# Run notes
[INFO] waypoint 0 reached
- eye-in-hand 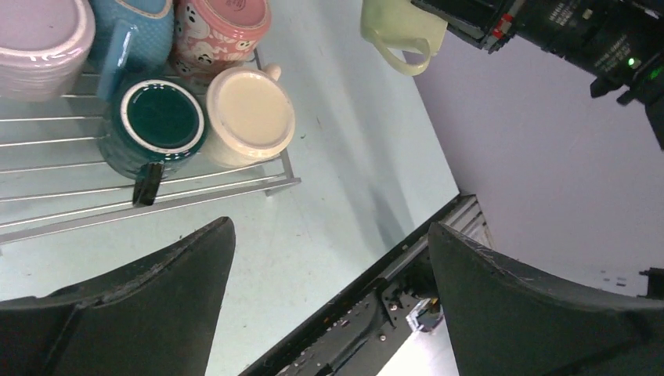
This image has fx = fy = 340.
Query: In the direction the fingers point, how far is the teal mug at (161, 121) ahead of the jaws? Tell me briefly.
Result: Estimated 6.2 inches.
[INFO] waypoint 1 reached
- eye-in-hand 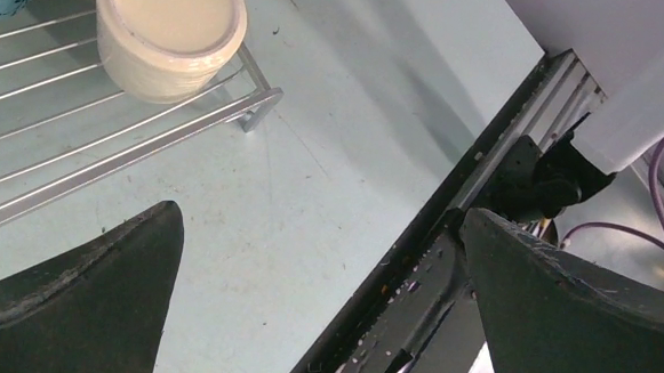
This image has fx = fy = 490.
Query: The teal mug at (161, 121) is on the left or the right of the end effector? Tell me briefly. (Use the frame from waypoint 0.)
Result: Looks like left.
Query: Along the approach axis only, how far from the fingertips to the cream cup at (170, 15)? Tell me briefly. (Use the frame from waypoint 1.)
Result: Estimated 8.2 inches.
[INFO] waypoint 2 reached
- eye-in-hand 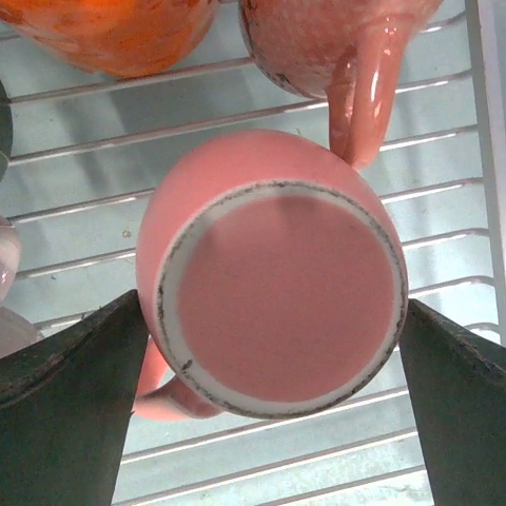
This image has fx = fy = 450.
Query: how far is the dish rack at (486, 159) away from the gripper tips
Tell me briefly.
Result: 4.5 inches, roughly.
